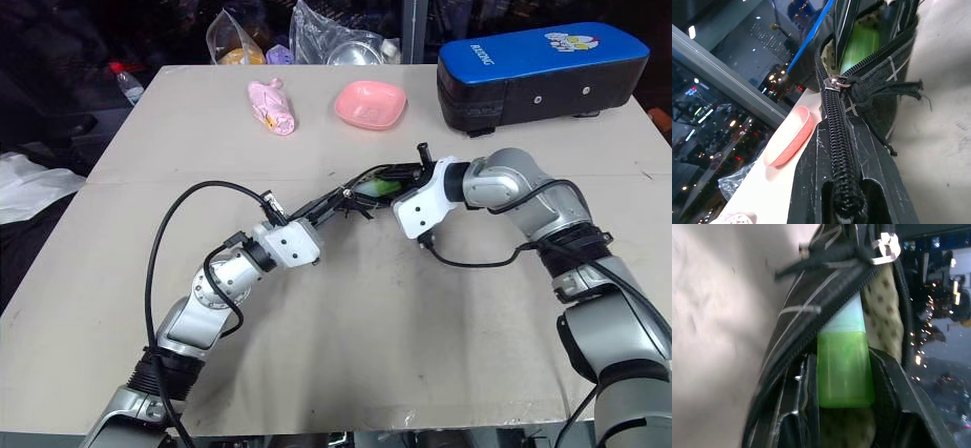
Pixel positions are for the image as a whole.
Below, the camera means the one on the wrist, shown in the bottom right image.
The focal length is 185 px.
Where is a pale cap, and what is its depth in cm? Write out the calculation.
Pixel: (844, 363)
Opposite edges: (817, 354), (868, 349)
Size in pixels = √((868 - 817)² + (354 - 349)²) = 51 px
True size ≈ 2.4 cm
Depth = focal length × true size / size in pixels = 185 × 2.4 / 51 = 8.7 cm
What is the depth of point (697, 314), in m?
0.12
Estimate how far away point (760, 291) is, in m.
0.17
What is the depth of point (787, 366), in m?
0.07
